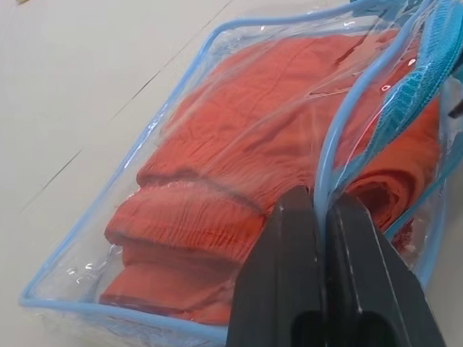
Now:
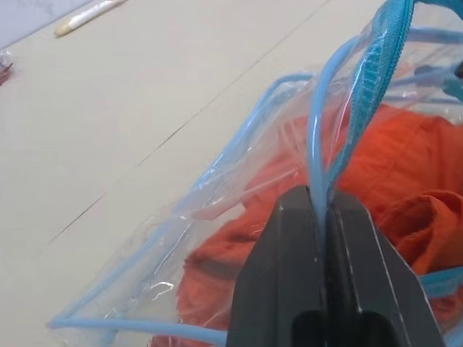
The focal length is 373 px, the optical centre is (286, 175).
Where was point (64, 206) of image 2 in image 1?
[44, 168]
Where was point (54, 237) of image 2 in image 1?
[36, 197]
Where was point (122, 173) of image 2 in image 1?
[97, 131]
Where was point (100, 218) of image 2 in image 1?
[79, 175]
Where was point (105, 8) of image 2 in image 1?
out of view
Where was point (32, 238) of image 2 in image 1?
[15, 200]
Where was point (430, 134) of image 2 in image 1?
hidden
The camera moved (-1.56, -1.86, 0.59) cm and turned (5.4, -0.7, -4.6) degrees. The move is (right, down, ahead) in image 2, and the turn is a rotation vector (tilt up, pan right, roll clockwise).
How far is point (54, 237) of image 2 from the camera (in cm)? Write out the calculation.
In image 1: (36, 197)
Lens distortion: small
Corrected for the turn = (36, 197) rotated by (-5.4, 0.7, 4.6) degrees = (38, 212)
Shift in y = 212 - 237 = -25 px
Pixels from centre = 212 - 175 = 37 px
Depth = (focal length × move down - pixels from centre × move ahead) / shift = (373 × (-1.86) - 37 × 0.59) / (-25) = (-693.78 - 21.83) / (-25) = -715.61 / (-25) = 28.6 cm
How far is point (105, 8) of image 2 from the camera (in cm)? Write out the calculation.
In image 1: out of view, so can't triangulate
Depth by eye ≈ 56.2 cm
